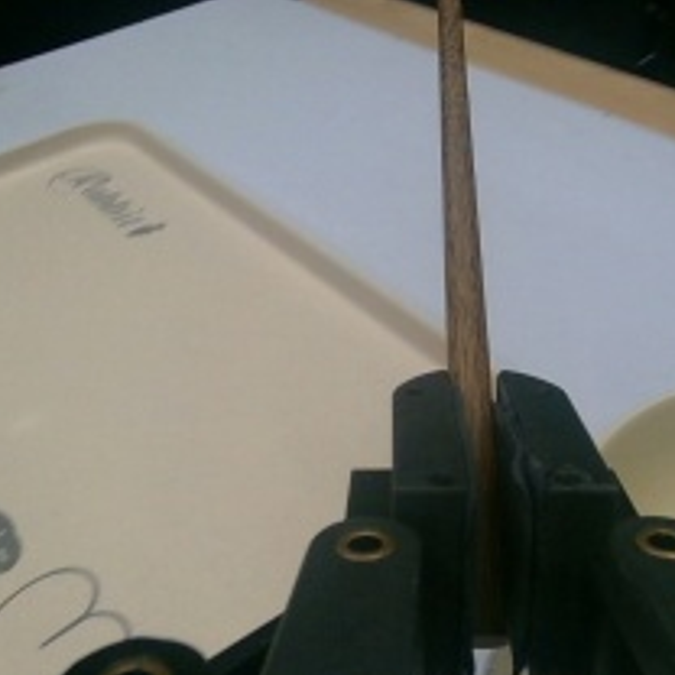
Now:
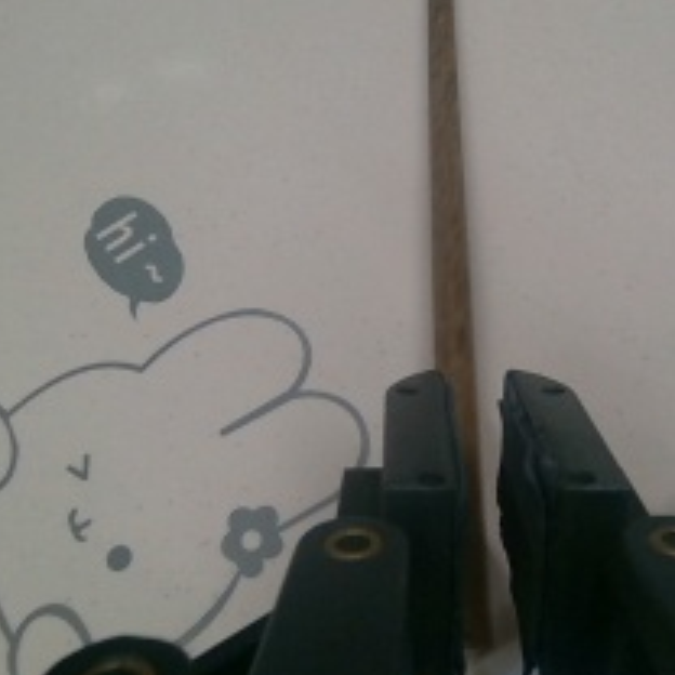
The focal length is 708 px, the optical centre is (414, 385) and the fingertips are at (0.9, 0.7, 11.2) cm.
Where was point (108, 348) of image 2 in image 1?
out of view
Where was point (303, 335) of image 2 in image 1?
[95, 580]
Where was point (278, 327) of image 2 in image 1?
[80, 577]
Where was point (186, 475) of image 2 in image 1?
out of view
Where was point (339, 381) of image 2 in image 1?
[115, 603]
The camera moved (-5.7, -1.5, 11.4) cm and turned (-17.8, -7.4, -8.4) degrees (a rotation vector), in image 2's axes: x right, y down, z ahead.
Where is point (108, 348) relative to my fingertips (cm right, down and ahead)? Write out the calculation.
Same point in image 1: out of view, so can't triangulate
Depth by eye ≈ 14.4 cm
Right of the camera = (x - centre x) · depth / focal length = (108 - 414) · 14.4 / 708 = -6.2 cm
Down from the camera = (y - centre y) · depth / focal length = (348 - 385) · 14.4 / 708 = -0.8 cm
From the fingertips = (right, down, depth) - fingertips = (-6.2, -0.8, 14.4) - (0.9, 0.7, 11.2) = (-7.1, -1.5, 3.2) cm
Would the fingertips close on that exact spot? no
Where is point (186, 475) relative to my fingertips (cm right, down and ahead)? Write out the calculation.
Same point in image 1: out of view, so can't triangulate
Depth by eye ≈ 13.0 cm
Right of the camera = (x - centre x) · depth / focal length = (186 - 414) · 13.0 / 708 = -4.2 cm
Down from the camera = (y - centre y) · depth / focal length = (475 - 385) · 13.0 / 708 = 1.7 cm
From the fingertips = (right, down, depth) - fingertips = (-4.2, 1.7, 13.0) - (0.9, 0.7, 11.2) = (-5.1, 1.0, 1.8) cm
Would the fingertips close on that exact spot? no
